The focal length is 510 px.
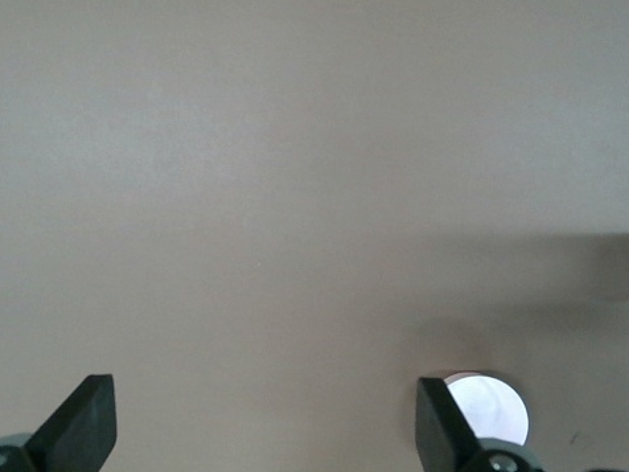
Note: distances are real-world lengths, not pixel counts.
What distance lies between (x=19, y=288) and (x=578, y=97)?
733 millimetres

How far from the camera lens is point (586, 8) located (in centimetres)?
60.8

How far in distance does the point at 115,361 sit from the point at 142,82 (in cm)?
35.2

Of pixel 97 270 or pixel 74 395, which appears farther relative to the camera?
pixel 97 270

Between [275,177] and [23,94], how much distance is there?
33.2 centimetres

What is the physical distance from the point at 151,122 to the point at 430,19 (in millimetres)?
361

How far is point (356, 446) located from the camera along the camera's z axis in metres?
0.660

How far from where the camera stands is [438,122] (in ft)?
2.036

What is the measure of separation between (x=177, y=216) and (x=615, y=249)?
53.9 cm

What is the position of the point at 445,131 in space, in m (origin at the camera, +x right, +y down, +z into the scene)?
(0.159, -0.127, 0.622)

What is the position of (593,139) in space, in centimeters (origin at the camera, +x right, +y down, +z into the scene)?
(33.8, -11.7, 62.3)

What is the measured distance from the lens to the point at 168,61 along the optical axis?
612 mm

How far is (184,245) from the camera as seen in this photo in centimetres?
63.4

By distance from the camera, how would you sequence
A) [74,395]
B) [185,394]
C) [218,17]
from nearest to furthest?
[74,395], [218,17], [185,394]

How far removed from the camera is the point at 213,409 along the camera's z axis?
25.77 inches

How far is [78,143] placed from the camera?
0.622 metres

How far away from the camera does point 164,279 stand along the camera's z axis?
2.095 ft

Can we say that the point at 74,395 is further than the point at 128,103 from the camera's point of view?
No

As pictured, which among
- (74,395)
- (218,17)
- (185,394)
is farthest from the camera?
(185,394)

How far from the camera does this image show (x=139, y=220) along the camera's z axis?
2.071 feet

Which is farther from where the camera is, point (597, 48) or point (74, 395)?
point (597, 48)

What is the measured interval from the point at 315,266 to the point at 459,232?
0.596 feet

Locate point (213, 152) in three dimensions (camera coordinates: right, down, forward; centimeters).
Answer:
(-12.5, -10.3, 62.3)
